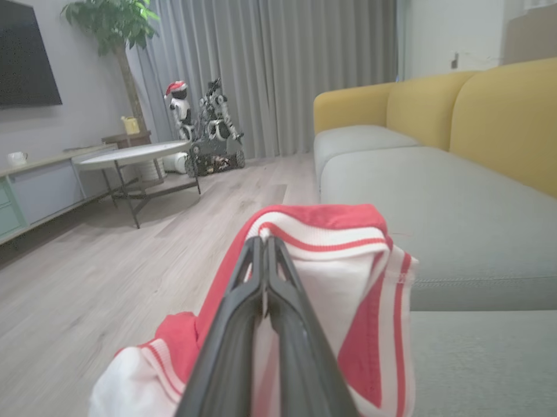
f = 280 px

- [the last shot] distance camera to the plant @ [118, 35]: 2.69 m
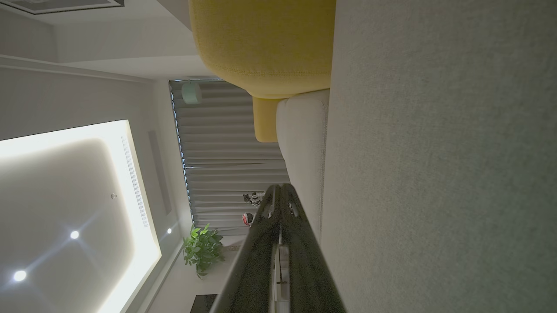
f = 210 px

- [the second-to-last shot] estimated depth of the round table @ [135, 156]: 1.72 m
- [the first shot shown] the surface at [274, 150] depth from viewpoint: 3.70 m
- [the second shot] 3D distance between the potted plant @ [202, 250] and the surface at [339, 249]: 3.61 m
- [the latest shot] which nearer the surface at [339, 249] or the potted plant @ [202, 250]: the surface at [339, 249]
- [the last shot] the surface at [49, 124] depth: 1.79 m
